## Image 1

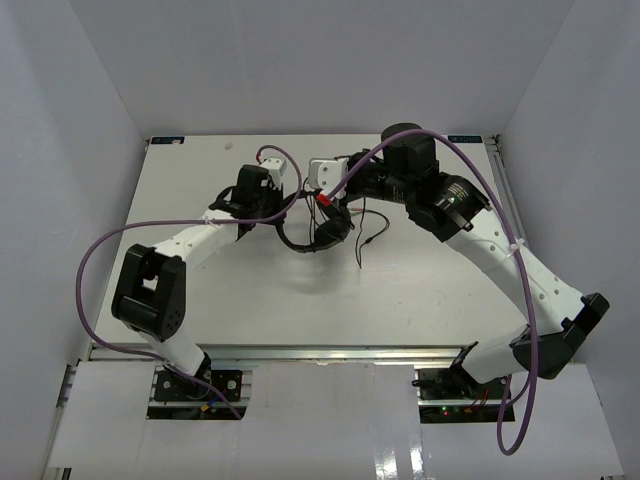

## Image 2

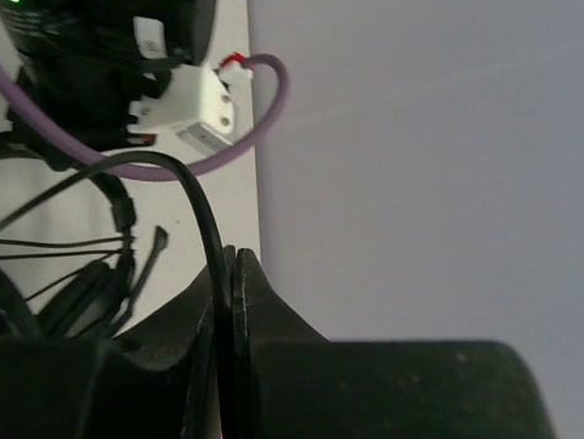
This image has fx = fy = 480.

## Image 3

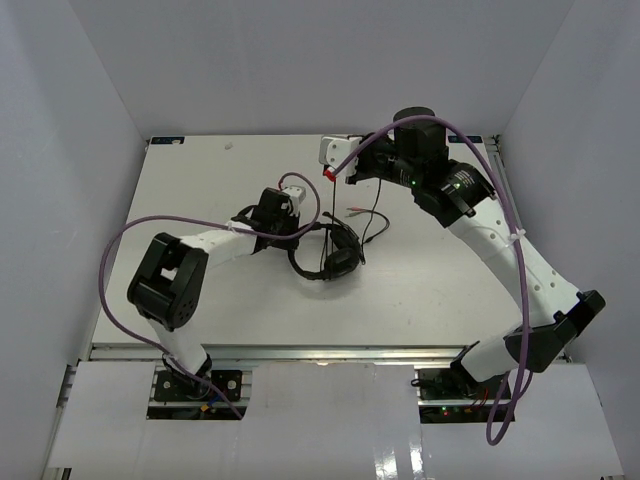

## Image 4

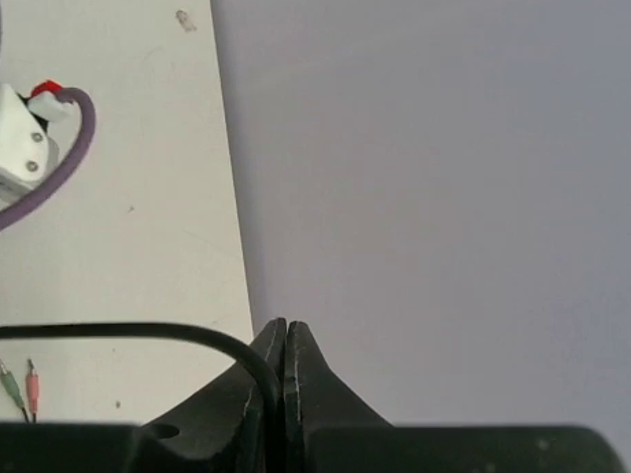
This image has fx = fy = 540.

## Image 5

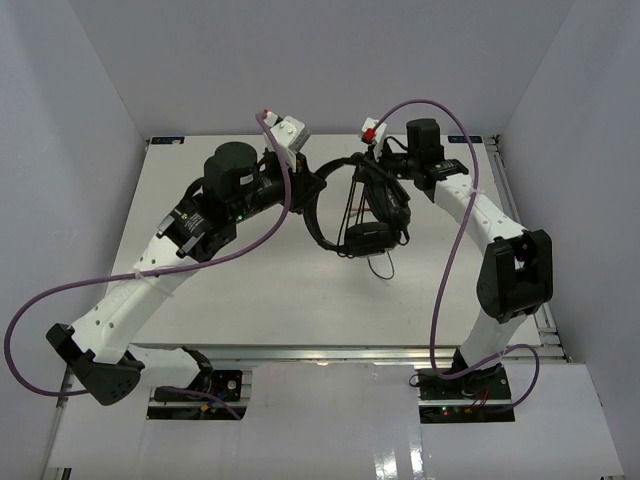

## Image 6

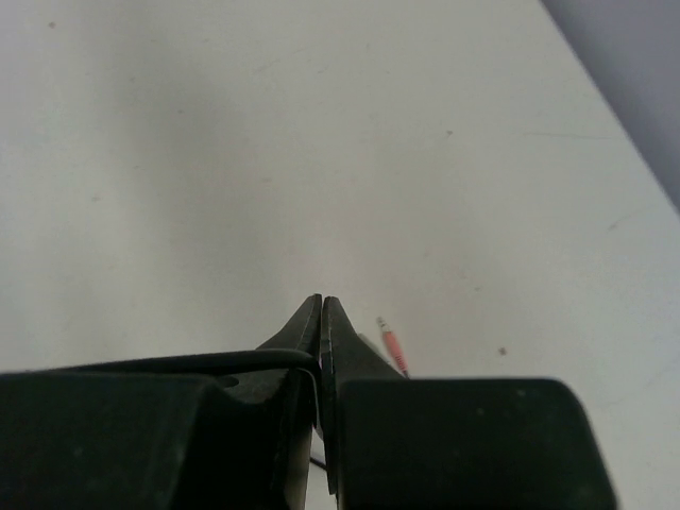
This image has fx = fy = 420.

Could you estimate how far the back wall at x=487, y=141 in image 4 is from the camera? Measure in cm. 55.2 cm
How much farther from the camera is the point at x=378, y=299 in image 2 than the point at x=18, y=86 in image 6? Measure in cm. 25.3 cm
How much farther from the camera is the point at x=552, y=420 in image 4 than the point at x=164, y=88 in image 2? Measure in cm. 21.4 cm
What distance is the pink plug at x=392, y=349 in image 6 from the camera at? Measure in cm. 33.8 cm
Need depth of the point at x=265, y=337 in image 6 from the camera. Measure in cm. 33.9 cm
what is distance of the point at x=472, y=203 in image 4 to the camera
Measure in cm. 56.1 cm
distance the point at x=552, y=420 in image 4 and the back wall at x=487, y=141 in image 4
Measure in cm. 28.5 cm
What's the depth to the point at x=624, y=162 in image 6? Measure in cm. 39.0 cm
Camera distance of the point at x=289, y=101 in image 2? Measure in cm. 75.3 cm
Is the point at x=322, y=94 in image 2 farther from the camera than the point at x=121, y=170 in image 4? yes
